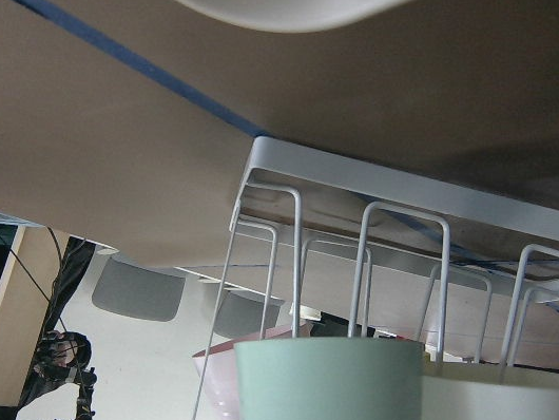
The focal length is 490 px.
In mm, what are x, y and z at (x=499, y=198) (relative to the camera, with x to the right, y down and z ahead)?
(98, -5, 220)

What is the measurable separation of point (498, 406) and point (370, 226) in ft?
0.465

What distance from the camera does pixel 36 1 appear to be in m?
0.152

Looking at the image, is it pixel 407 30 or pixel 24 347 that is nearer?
pixel 407 30

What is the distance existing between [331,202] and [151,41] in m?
0.144

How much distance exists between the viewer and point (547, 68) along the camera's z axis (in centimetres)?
13.6

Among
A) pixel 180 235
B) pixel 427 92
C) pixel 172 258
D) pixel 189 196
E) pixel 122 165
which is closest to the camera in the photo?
pixel 427 92

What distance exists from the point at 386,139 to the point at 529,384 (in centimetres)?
13.9

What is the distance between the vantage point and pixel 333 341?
0.165m

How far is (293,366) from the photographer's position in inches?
6.53

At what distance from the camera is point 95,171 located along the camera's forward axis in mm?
306

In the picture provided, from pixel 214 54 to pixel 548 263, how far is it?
254 millimetres

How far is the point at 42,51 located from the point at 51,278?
40.85 inches

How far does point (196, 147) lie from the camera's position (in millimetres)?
238

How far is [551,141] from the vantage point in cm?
17.2

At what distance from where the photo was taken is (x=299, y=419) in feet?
0.534

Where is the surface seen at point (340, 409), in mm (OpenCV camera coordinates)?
(20, 66, 161)

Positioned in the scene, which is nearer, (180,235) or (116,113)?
(116,113)

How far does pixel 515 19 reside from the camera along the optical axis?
12.2 cm

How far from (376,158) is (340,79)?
59 mm

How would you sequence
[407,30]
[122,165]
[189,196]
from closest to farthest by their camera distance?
[407,30]
[122,165]
[189,196]

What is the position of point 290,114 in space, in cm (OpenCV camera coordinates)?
(0.4, -3.6, 18.9)

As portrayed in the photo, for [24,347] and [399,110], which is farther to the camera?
[24,347]
